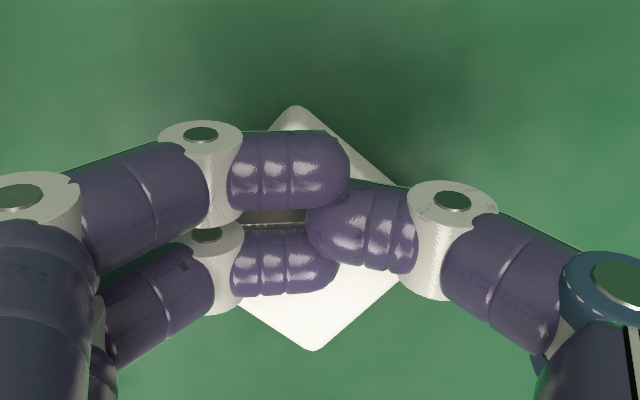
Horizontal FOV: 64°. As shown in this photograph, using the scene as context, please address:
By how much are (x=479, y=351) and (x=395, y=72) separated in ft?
0.320

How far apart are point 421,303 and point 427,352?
0.067ft

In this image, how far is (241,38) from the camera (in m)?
0.123

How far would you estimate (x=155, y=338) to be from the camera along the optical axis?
3.77 inches

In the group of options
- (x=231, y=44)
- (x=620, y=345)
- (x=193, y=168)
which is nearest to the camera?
(x=620, y=345)

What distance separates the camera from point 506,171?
5.47 inches

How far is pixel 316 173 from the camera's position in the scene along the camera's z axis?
0.098 metres

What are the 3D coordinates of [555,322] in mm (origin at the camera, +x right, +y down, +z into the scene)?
(38, 20, 83)

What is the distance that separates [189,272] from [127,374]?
92 mm

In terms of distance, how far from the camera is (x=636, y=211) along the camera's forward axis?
14.5 centimetres

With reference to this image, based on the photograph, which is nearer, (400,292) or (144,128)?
(144,128)

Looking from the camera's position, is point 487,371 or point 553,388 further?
point 487,371

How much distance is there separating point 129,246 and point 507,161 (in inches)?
3.94

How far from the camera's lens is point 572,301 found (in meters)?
0.079

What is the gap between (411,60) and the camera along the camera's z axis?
0.411 ft

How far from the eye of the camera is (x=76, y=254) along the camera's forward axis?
0.230 ft

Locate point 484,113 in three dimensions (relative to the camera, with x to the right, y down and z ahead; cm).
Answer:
(4.2, -2.2, 13.2)

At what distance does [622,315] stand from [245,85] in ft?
0.309

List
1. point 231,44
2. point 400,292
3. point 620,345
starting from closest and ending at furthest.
point 620,345 < point 231,44 < point 400,292

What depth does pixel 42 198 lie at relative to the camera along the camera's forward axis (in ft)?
0.245

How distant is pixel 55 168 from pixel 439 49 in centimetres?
10.5

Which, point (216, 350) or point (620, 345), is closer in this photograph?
point (620, 345)

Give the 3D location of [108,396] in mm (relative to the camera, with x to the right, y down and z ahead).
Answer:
(-33, 31, 79)
